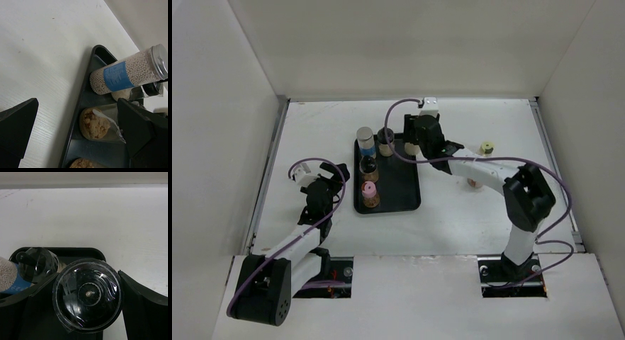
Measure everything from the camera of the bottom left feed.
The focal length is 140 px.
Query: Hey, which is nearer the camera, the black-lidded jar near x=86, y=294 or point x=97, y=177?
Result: black-lidded jar near x=86, y=294
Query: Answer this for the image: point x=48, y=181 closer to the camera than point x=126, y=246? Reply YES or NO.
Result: NO
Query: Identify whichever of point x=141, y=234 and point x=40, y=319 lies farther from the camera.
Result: point x=141, y=234
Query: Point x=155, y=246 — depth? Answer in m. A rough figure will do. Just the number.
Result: 0.31
